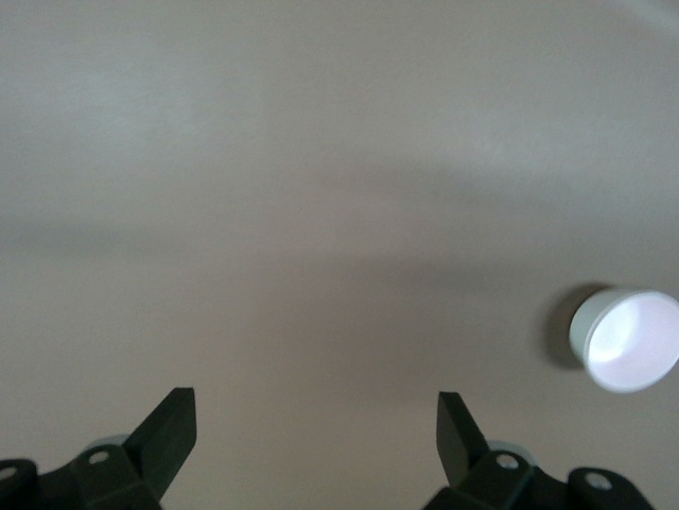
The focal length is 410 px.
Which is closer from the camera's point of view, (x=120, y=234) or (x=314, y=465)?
(x=120, y=234)

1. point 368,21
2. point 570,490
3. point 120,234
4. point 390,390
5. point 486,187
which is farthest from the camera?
point 390,390

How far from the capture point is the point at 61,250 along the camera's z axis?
41.4cm

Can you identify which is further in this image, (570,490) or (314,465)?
(314,465)

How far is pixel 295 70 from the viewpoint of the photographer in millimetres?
394

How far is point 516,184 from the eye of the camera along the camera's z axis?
44.9 cm

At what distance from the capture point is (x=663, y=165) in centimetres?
46.3

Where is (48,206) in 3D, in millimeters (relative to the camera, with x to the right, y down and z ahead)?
(-290, -52, 402)

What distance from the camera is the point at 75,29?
36.5cm

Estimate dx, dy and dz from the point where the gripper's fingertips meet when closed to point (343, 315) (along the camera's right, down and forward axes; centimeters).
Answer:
(1.1, 0.1, 30.3)

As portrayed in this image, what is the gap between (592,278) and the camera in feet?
1.612

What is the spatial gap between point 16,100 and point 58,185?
0.080 meters

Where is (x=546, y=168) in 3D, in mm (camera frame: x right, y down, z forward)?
(224, -100, 448)

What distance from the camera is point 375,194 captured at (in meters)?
0.435

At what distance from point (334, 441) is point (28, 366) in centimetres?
35.6

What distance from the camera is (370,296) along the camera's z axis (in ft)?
1.527

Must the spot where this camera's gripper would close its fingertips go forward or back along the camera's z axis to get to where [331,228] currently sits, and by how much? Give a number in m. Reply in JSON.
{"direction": "forward", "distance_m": 0.275}

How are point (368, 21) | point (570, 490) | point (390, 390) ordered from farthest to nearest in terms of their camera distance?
point (390, 390)
point (368, 21)
point (570, 490)

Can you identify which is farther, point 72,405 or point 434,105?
point 72,405

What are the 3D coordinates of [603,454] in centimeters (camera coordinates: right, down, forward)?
(36.1, 27.0, 56.5)

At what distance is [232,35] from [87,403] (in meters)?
0.423

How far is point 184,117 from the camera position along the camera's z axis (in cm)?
39.4

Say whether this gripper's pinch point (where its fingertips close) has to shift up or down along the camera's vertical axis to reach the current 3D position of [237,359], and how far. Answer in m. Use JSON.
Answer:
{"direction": "down", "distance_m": 0.052}

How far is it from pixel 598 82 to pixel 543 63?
67mm

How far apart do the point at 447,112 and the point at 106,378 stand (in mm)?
469

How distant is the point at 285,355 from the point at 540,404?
337mm

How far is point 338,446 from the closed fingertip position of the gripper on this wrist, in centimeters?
39.0
